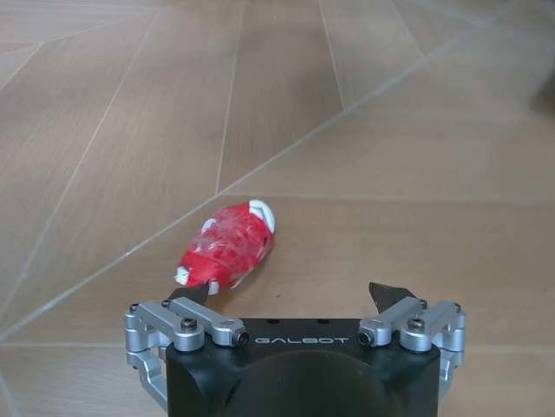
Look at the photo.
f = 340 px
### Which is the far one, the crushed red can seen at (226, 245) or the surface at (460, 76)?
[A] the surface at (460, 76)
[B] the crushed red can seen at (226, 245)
A

